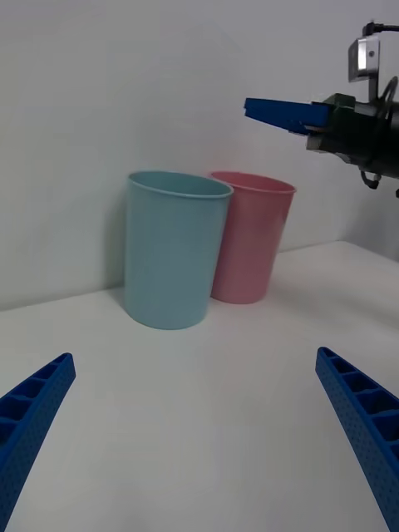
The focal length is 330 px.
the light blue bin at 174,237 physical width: 5 inches
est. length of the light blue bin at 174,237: 10 inches
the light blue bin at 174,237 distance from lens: 17 inches
